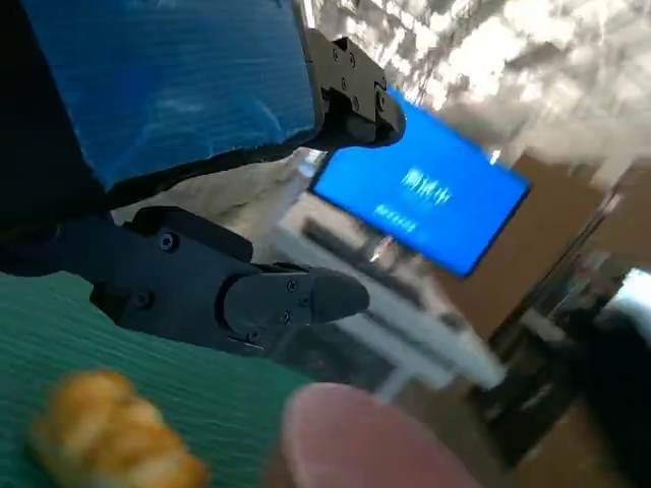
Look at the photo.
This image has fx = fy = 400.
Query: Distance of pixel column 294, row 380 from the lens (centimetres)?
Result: 50.7 cm
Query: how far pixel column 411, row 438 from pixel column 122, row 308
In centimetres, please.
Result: 33.2 cm
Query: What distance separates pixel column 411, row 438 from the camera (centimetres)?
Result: 34.7 cm
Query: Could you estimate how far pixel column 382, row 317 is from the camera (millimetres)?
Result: 1030 mm
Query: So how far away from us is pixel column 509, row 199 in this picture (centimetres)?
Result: 108.7 cm
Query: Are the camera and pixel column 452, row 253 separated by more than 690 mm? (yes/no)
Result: Yes
